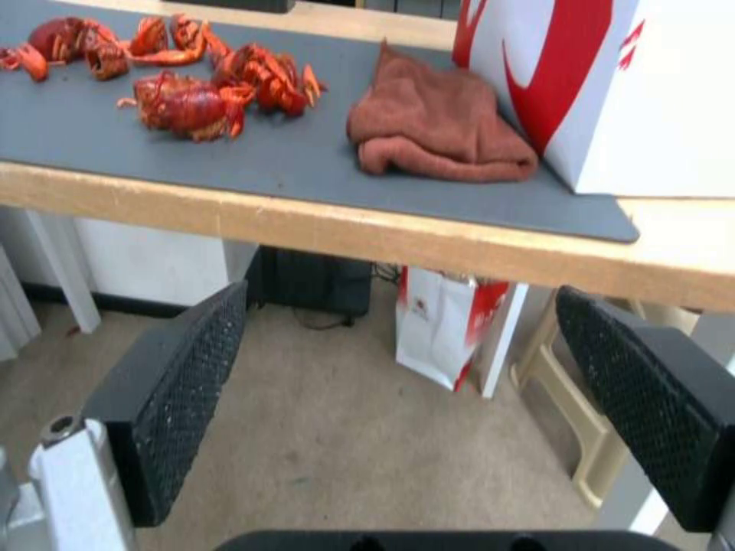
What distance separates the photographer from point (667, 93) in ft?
0.826

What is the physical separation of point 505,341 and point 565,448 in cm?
28.5

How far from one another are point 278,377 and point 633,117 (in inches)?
42.17

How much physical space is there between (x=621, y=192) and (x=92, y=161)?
384 millimetres

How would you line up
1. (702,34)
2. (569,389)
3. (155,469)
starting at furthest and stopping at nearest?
(569,389), (702,34), (155,469)

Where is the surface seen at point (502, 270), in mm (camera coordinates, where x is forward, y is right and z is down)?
(243, 87, -5)

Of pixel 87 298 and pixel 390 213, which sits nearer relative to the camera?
pixel 390 213

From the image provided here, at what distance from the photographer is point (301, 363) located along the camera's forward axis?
120.7 cm

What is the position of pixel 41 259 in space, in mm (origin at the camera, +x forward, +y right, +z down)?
(1175, -1033, -51)

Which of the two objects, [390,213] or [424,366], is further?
[424,366]

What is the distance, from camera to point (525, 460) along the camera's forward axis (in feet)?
3.441

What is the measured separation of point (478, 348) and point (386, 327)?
31.4 centimetres

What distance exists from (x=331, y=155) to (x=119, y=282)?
4.030 ft

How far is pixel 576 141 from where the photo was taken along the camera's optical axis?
0.274 metres

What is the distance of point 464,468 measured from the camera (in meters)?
1.021

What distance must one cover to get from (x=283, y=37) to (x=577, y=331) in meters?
0.559

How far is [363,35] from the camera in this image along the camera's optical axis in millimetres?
615

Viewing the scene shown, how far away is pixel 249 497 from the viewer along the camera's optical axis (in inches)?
36.97

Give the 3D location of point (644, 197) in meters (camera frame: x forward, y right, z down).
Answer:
(0.294, 0.219, -0.049)

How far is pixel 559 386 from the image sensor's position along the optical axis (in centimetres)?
106.6

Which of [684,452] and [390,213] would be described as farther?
[390,213]

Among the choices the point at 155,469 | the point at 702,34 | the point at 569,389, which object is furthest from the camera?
the point at 569,389

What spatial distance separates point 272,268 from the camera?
1.372 m
